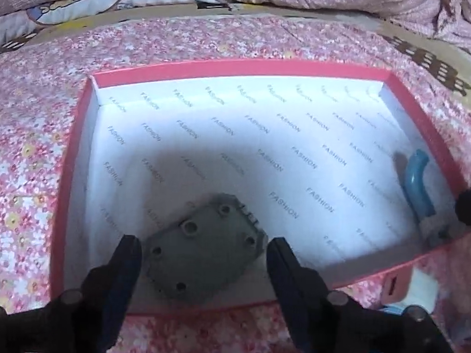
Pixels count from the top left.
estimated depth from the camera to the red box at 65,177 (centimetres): 15.0
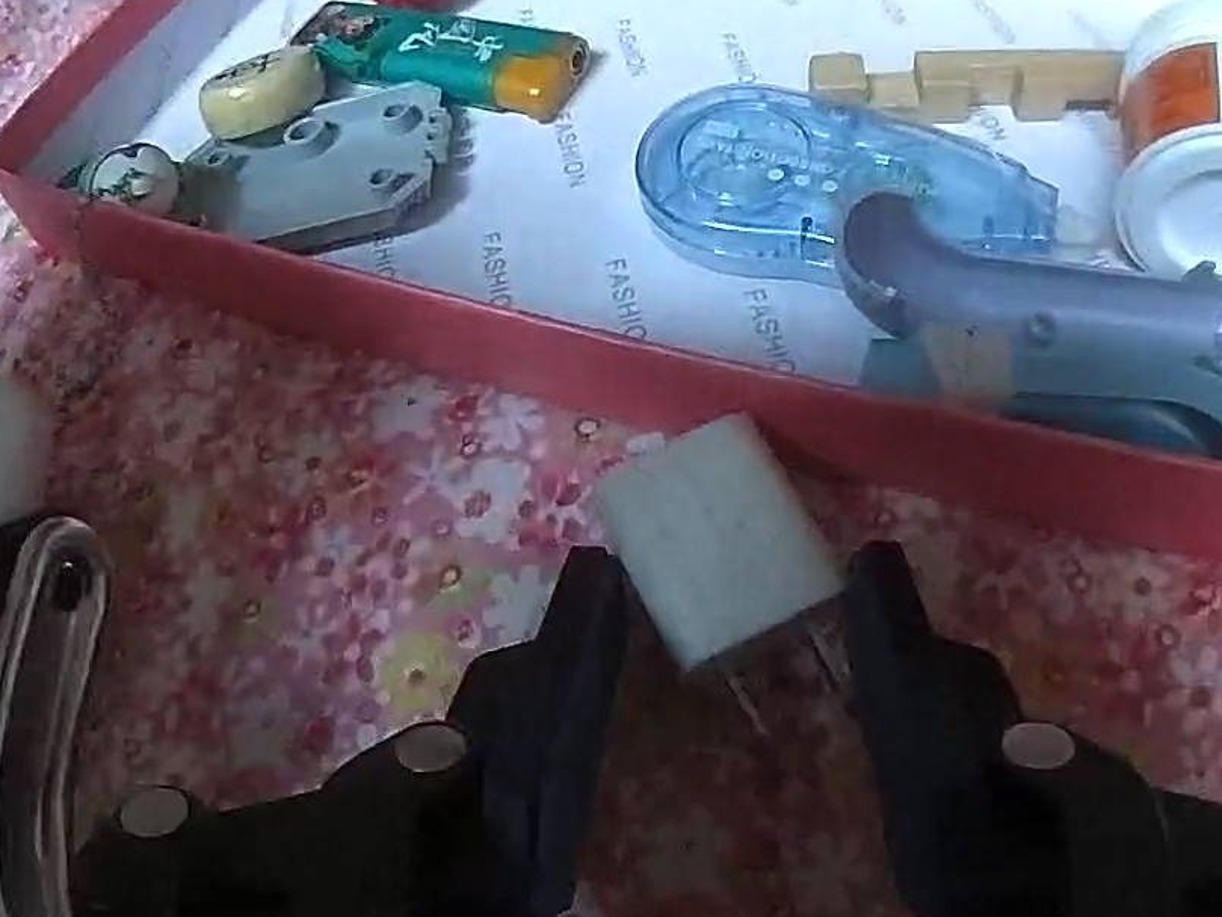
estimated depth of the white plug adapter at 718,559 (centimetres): 11.4
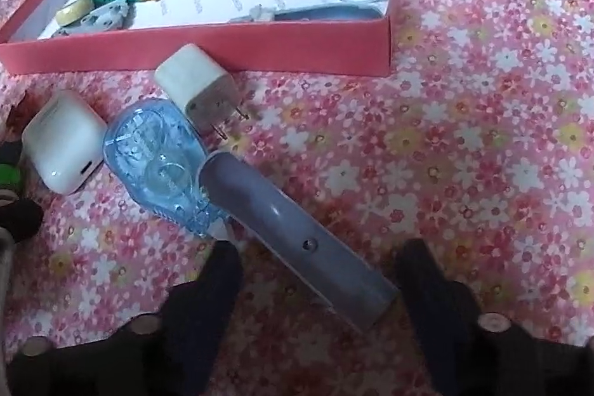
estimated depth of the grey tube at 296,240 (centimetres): 12.3
